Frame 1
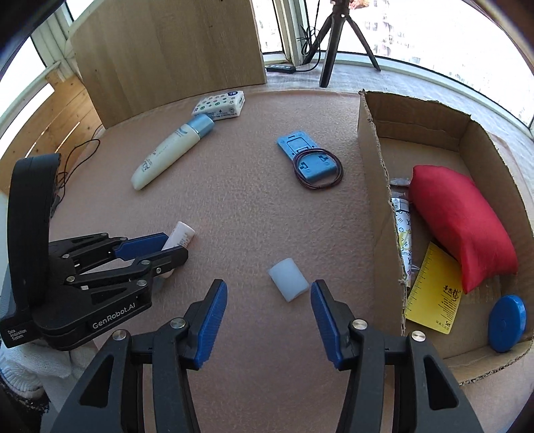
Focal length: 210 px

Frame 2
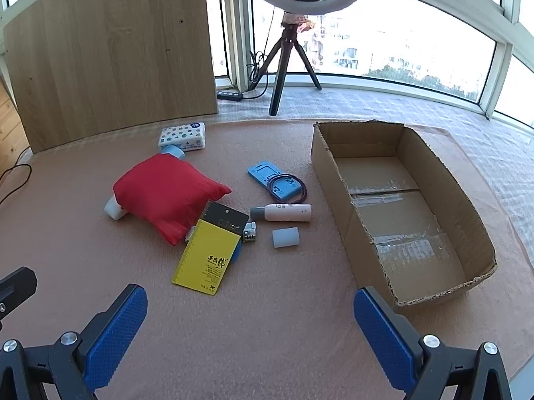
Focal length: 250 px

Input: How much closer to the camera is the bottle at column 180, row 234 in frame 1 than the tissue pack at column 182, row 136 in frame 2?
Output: 0.188 m
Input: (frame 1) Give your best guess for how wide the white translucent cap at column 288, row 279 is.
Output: ~0.021 m
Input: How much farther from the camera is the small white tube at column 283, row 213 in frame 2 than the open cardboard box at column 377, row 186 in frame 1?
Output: 0.138 m
